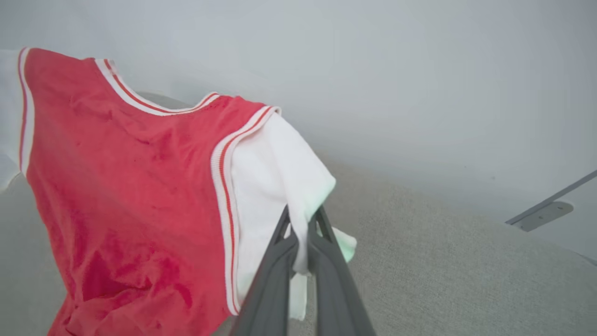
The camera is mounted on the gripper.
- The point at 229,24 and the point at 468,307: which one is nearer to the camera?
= point at 468,307
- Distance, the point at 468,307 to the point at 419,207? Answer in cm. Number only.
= 14.6
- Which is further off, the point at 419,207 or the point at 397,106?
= point at 397,106
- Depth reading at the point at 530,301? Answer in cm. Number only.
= 28.5
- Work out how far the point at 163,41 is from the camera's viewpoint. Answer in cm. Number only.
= 58.1
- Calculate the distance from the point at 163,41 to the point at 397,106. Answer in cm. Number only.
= 59.8
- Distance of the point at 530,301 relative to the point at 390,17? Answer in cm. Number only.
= 42.9
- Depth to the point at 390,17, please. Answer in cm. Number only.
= 32.2
